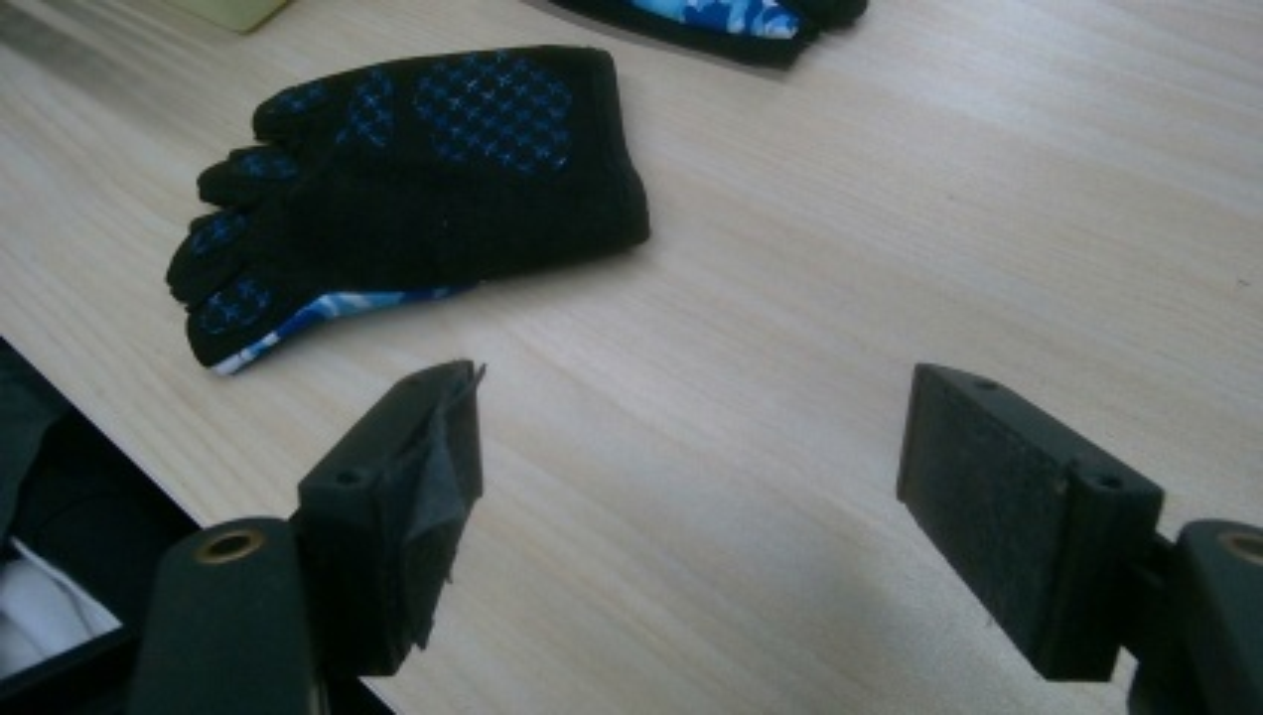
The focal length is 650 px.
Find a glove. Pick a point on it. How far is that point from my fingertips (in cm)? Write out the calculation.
Where the fingertips would meet: pixel (681, 395), depth ≈ 11.2 cm
Glove: pixel (439, 177), depth ≈ 16.1 cm
Ahead = object depth - fingertip depth = 16.1 - 11.2 = 4.9 cm
Right of the fingertips ≈ -5.6 cm
Down from the fingertips ≈ -5.1 cm
Distance = √(ahead² + right² + down²) = √(4.9² + (-5.6)² + (-5.1)²) = 9.0 cm
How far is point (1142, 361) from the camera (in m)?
0.135
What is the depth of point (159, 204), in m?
0.189
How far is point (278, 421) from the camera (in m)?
0.151
